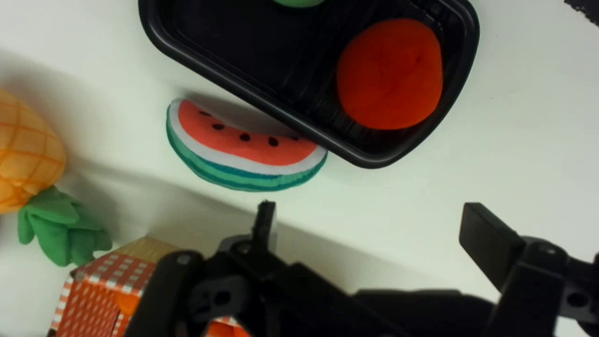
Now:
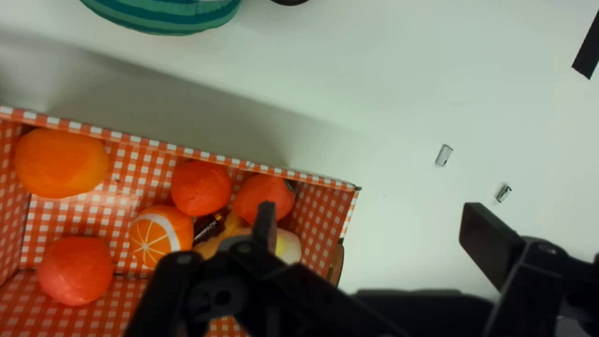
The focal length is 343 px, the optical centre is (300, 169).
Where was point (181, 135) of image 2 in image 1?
hidden
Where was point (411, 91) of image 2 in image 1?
hidden
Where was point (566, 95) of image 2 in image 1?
out of view
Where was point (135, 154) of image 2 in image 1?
hidden
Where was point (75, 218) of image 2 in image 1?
hidden
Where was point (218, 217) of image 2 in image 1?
out of view
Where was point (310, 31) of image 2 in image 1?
[392, 185]
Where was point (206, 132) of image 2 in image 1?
hidden
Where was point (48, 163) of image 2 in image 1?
hidden
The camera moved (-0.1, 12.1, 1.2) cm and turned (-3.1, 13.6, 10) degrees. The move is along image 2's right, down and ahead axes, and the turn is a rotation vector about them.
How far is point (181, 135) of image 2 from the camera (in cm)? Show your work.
Same point in image 1: hidden, so can't triangulate
Estimated depth ≈ 31.3 cm
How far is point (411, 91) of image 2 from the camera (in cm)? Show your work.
Same point in image 1: hidden, so can't triangulate
Estimated depth ≈ 38.7 cm
